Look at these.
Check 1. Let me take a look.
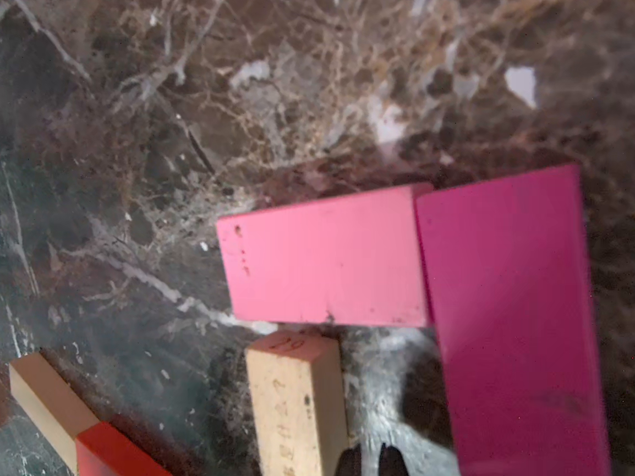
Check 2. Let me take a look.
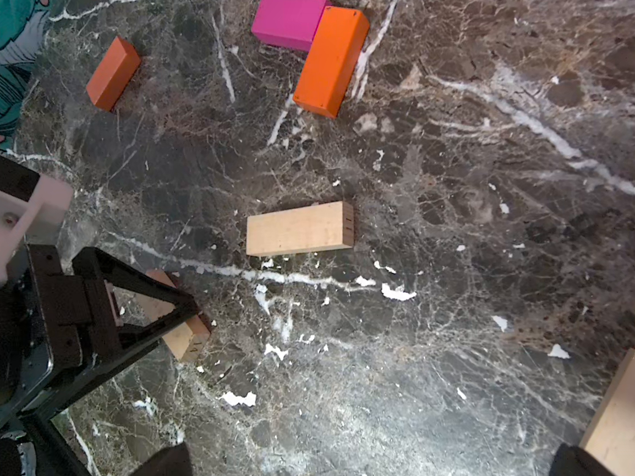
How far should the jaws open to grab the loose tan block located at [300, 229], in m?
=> 0.027
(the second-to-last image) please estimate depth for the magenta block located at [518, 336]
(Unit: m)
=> 0.070
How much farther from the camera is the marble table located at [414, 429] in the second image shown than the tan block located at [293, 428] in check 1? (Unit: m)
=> 0.094
